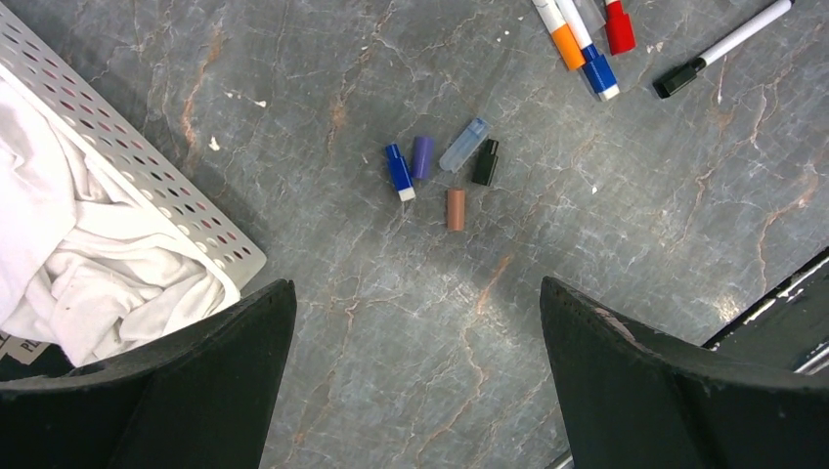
the orange cap located at <562, 34> separation from fingertips ... 23.5 centimetres
forward gap from the jaw tips along the gripper's axis to the white pen barrel located at <747, 34> ... 21.3 centimetres
the white pen barrel located at <747, 34> horizontal offset from tool tip ... Right by 23.2 centimetres
L/R offset from the fingertips to the blue cap located at <398, 171> ... Left by 1.3 centimetres
left or right from the jaws to the white perforated tray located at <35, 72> ... Left
